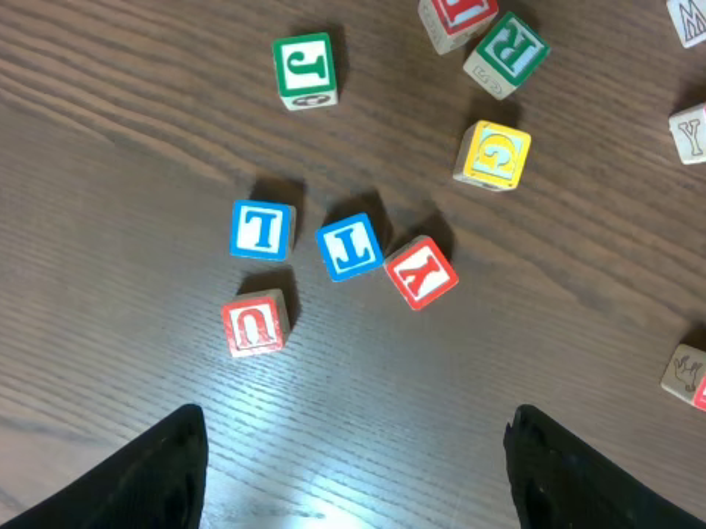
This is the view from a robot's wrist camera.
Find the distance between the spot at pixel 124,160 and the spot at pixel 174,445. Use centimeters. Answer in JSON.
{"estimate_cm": 24.8}
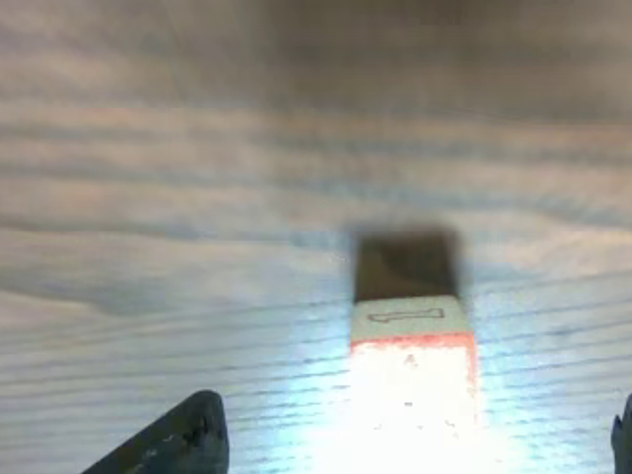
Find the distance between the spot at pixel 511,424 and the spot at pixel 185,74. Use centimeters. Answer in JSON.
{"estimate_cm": 13.2}
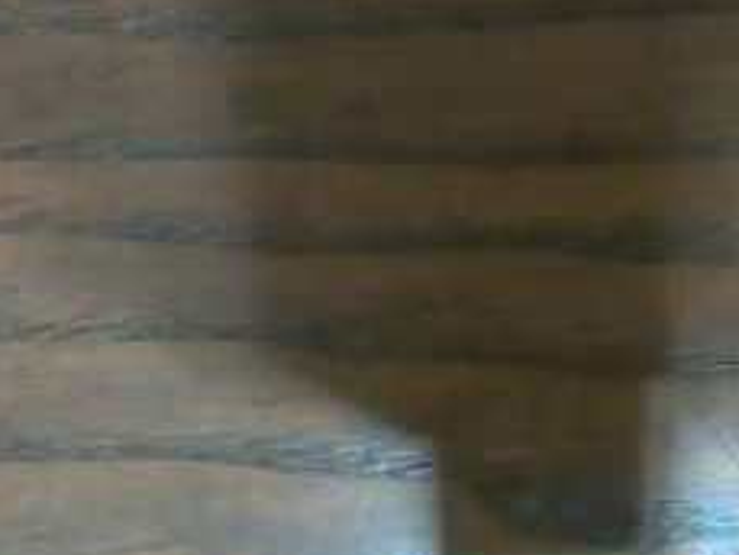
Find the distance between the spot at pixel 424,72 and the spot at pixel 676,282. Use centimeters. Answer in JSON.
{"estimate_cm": 3.6}
